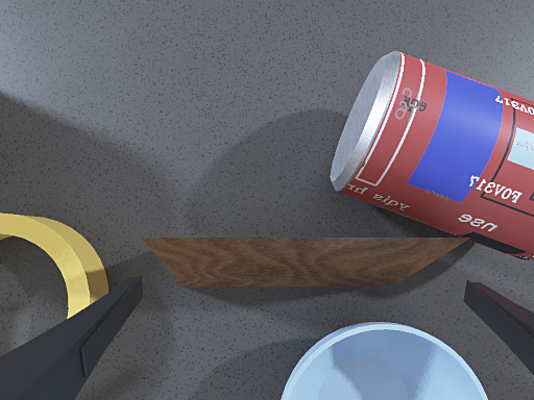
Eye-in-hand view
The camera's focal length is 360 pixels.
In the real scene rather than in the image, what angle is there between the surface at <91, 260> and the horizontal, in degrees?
90°
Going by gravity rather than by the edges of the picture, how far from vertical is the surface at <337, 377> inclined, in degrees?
90°
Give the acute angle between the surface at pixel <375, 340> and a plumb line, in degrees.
46°
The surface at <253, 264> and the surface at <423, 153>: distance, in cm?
8.9 cm
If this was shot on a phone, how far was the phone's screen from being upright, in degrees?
83°
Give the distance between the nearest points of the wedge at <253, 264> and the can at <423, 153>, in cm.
0.8 cm
